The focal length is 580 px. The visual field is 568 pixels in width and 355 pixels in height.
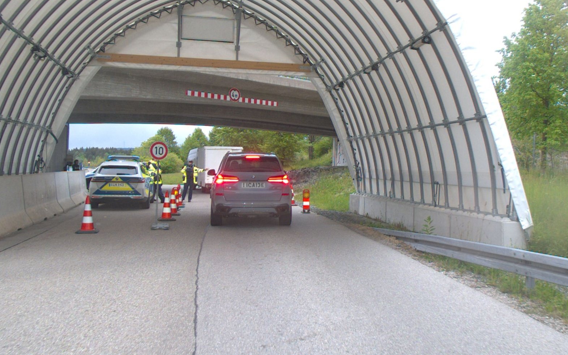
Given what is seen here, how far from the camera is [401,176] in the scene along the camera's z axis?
1611 centimetres

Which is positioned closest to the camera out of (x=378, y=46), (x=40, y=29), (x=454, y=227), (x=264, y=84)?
(x=454, y=227)

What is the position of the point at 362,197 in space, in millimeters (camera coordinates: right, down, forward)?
(2559, 624, 18885)

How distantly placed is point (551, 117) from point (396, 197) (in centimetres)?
794

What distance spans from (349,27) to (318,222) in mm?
4889

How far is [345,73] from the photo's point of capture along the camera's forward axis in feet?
57.9

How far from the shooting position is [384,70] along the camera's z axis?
14639mm

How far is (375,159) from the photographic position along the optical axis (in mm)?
18041

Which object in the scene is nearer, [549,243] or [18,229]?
[549,243]

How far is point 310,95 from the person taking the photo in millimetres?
35019

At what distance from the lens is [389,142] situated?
54.0 feet

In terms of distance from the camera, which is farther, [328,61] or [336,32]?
[328,61]

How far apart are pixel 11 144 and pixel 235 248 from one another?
7.85 m

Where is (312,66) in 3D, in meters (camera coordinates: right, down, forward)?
(0.98, -3.59, 19.72)

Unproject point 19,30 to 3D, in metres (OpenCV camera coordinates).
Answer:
(-5.43, -2.89, 12.14)

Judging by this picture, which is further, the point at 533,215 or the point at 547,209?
the point at 547,209

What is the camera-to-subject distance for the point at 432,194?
1450 centimetres

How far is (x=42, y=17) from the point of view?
12760 millimetres

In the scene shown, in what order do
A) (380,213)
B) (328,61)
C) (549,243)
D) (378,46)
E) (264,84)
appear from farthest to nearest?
1. (264,84)
2. (328,61)
3. (380,213)
4. (378,46)
5. (549,243)

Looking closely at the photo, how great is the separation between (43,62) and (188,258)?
806 cm

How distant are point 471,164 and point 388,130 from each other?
4.44 m

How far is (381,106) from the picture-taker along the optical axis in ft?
52.7

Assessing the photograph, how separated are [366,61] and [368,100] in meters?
1.70
